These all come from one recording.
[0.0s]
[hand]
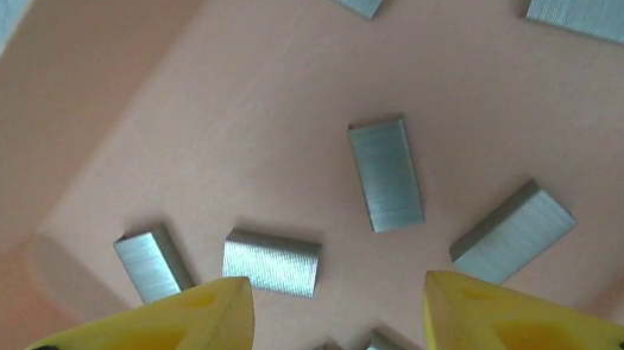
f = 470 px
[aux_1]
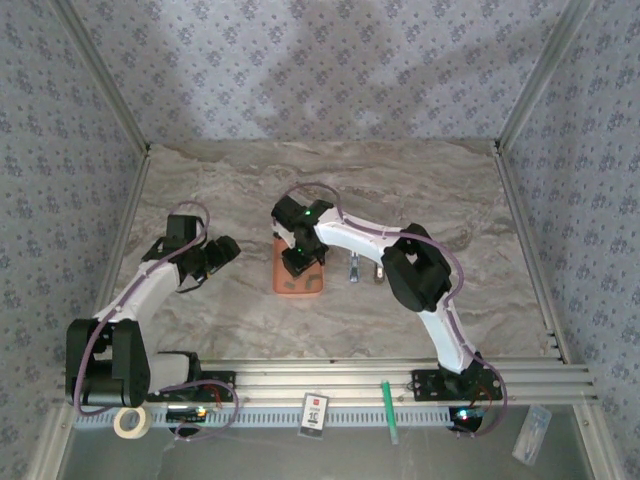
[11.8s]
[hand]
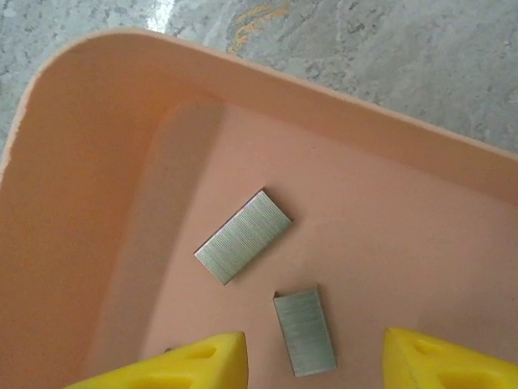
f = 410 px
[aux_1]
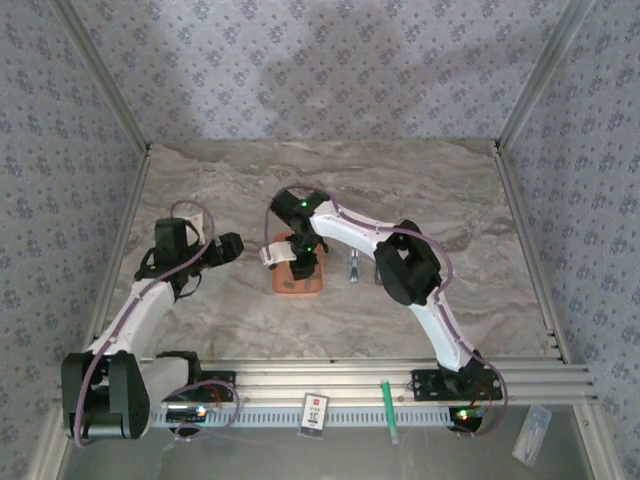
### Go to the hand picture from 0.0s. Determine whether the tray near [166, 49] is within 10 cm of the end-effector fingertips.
yep

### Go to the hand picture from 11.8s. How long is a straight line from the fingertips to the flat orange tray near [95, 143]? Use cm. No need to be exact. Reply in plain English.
The flat orange tray near [95, 143] lies roughly 7 cm from the fingertips.

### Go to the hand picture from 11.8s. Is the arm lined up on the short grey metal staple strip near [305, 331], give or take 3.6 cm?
yep

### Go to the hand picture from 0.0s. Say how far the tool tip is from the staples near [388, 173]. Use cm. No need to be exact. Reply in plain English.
The gap from the gripper tips to the staples near [388, 173] is around 3 cm.

